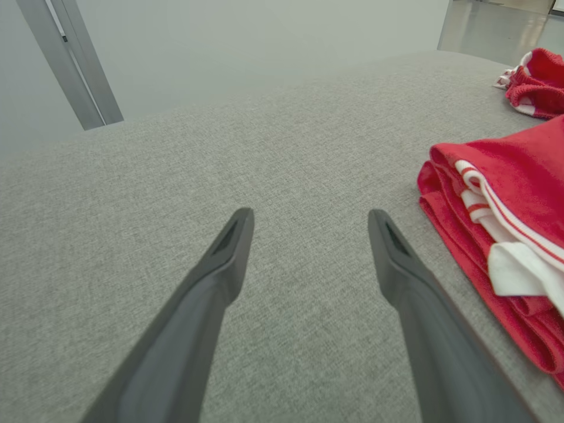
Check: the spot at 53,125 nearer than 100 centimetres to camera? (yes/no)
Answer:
Yes
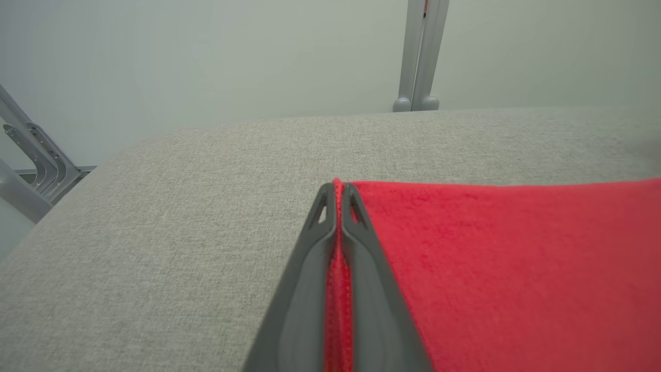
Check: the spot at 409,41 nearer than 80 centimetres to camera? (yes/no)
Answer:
Yes
